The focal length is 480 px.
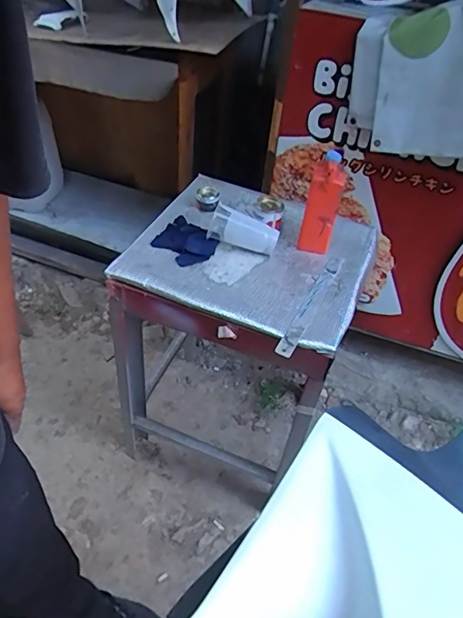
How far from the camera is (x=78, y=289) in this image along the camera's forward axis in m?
1.971

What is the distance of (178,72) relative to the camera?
4.400 ft

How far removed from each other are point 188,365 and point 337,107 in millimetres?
1006

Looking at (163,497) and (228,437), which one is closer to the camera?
(163,497)

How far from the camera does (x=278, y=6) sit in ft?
5.128

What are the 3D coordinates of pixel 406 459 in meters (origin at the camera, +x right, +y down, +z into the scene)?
(0.220, 0.189, 0.602)

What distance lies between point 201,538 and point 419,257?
1021mm

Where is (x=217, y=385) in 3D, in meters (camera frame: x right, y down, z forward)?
(-0.049, 0.277, 1.735)

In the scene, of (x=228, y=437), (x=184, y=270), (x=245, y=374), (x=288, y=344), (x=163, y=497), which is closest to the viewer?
(x=288, y=344)

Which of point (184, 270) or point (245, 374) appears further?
point (245, 374)

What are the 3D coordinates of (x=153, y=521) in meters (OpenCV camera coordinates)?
(-0.216, 0.591, 1.331)

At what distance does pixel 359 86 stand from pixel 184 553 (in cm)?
127.3

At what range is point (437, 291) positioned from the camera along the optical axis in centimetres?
141.9

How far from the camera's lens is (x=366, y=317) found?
62.28 inches

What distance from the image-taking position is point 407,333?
154.5cm

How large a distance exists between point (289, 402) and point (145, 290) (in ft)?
2.766

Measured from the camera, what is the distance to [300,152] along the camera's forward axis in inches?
53.50

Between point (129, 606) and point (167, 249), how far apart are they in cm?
84.8

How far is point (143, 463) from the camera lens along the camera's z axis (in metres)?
1.464

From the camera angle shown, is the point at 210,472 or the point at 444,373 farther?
the point at 444,373

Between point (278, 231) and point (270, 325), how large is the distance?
24.8cm

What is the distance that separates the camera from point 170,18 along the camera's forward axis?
1229mm

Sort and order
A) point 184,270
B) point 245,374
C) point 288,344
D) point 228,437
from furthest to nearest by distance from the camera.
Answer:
1. point 245,374
2. point 228,437
3. point 184,270
4. point 288,344
